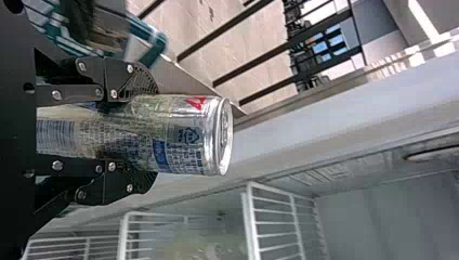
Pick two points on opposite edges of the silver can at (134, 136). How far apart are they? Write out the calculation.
True size: about 4.2 cm
Edges: (133, 164), (136, 96)
Apparent size = sqrt((136 - 133)^2 + (164 - 96)^2) = 68 px
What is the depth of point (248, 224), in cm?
30.2
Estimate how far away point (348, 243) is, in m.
0.525
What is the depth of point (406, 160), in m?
0.337
